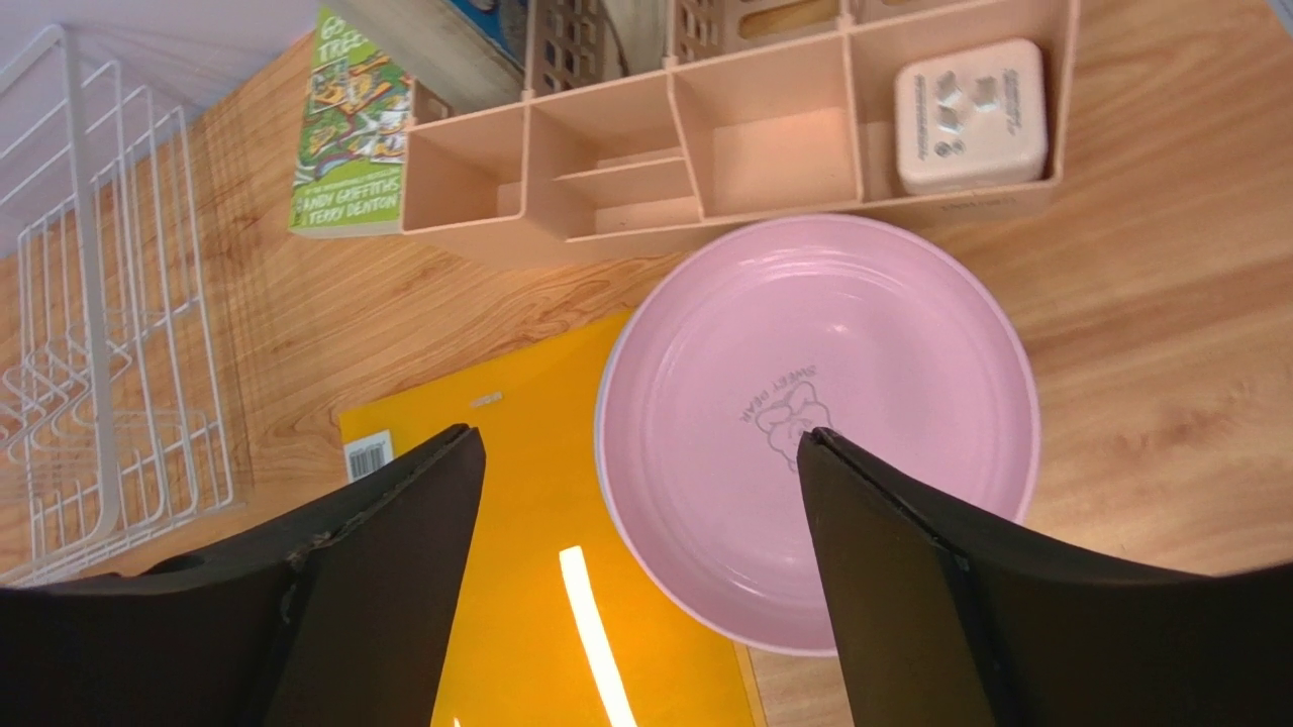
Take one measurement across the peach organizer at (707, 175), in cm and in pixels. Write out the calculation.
Real size: about 32.9 cm
Edge pixels: (409, 133), (1065, 133)
Size in pixels = 1065 - 409 = 656 px
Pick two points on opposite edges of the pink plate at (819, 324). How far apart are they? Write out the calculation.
Real size: about 19.8 cm
Edge pixels: (631, 548), (988, 294)
Size in pixels = sqrt((988 - 631)^2 + (548 - 294)^2) = 438 px
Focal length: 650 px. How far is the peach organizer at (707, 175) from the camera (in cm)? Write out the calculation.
Depth = focal length * real size / size in pixels = 650 * 32.9 / 656 = 32.6 cm
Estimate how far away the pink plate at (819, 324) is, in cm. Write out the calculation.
Depth = focal length * real size / size in pixels = 650 * 19.8 / 438 = 29.4 cm
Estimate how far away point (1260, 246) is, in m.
0.28
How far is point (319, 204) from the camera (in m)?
0.49
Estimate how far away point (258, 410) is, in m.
0.53
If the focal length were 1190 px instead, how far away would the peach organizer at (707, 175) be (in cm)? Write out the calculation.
Depth = focal length * real size / size in pixels = 1190 * 32.9 / 656 = 59.7 cm
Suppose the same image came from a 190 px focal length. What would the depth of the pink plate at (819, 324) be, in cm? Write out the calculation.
Depth = focal length * real size / size in pixels = 190 * 19.8 / 438 = 8.6 cm
